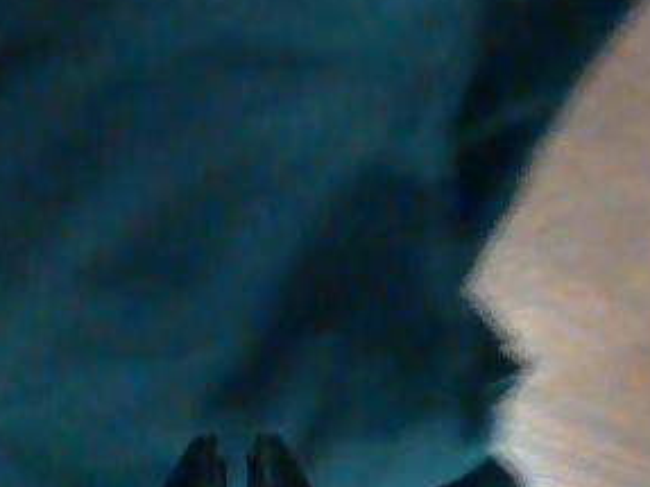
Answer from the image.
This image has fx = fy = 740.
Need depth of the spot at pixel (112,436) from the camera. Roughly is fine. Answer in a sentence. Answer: The spot at pixel (112,436) is at a depth of 17 centimetres.
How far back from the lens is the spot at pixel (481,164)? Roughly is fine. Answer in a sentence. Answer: From the viewpoint of this photo, the spot at pixel (481,164) is 25 centimetres away.
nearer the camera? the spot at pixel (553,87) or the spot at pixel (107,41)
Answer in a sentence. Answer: Looking at the spot at pixel (553,87) and the spot at pixel (107,41), what sits nearer the lens is the spot at pixel (107,41).
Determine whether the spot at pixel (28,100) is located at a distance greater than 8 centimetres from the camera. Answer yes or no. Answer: yes
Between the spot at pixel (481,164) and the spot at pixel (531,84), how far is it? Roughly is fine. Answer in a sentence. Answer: A straight line from the spot at pixel (531,84) to the spot at pixel (481,164) would be 3 centimetres long.
